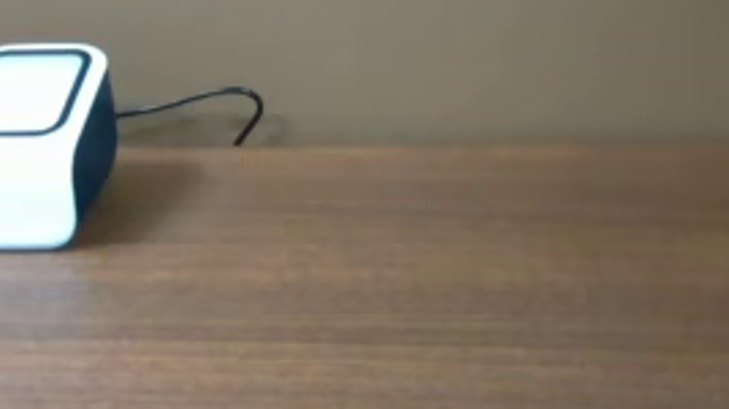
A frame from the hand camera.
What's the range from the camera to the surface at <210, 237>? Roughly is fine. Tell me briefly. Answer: Somewhere near 0.52 m.
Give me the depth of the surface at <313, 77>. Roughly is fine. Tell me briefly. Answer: The depth is 0.62 m.
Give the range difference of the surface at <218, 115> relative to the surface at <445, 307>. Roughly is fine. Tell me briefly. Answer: Around 0.20 m, I think.
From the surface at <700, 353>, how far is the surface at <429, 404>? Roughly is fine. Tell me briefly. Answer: Roughly 0.13 m in a straight line.
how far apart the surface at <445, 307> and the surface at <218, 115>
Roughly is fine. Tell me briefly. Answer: I get 0.27 m.
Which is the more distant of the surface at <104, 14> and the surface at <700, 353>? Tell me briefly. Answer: The farther one is the surface at <104, 14>.
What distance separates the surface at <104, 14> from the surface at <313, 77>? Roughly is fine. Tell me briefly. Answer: The distance is about 0.15 m.
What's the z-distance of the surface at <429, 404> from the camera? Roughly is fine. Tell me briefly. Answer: 0.38 m.
